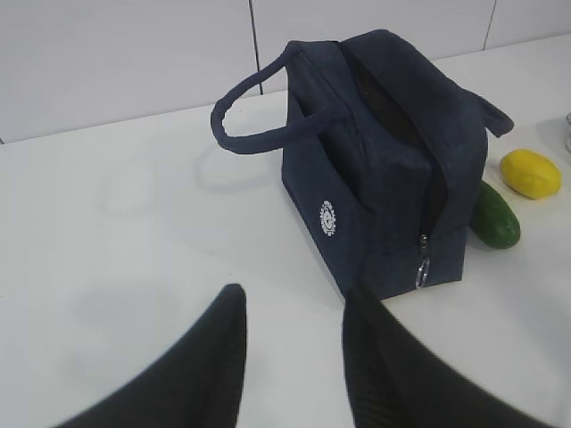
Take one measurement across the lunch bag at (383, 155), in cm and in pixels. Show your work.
Actual size ≈ 25.8 cm
Endpoints: (290, 42), (464, 252)
Size in pixels = √((464 − 290)² + (252 − 42)²) = 273 px
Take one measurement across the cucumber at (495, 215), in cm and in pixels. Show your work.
Actual size ≈ 4.4 cm
Endpoints: (475, 232), (508, 205)
Size in pixels = √((508 − 475)² + (232 − 205)²) = 43 px
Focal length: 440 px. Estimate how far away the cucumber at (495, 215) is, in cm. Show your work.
Depth = focal length × actual size ÷ size in pixels = 440 × 4.4 ÷ 43 = 45.0 cm
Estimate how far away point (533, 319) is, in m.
0.42
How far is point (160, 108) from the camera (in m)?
0.68
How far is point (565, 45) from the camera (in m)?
0.78
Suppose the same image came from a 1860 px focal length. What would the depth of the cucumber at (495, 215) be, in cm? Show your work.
Depth = focal length × actual size ÷ size in pixels = 1860 × 4.4 ÷ 43 = 190.3 cm
